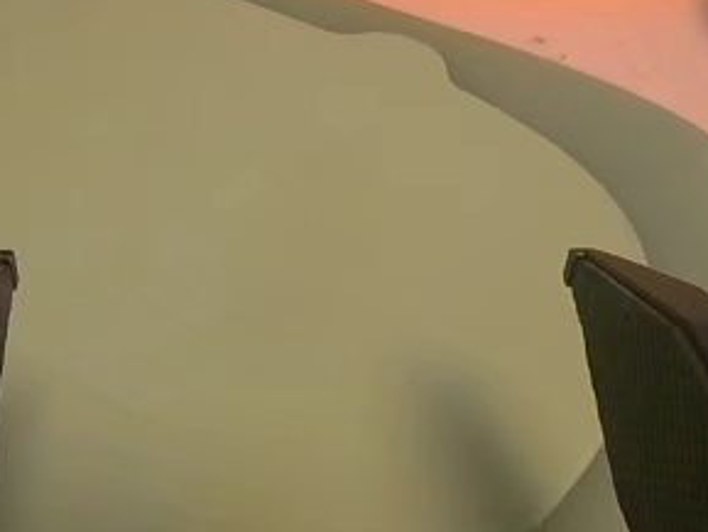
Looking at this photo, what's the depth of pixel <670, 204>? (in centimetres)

The depth is 23.5cm.

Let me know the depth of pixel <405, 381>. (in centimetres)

The camera is 19.4cm from pixel <405, 381>.

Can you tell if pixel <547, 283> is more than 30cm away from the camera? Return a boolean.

false

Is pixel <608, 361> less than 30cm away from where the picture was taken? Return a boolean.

true

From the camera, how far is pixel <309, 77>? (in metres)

The camera is 0.268m from pixel <309, 77>.

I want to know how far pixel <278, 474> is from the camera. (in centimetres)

Looks like 17.8cm.

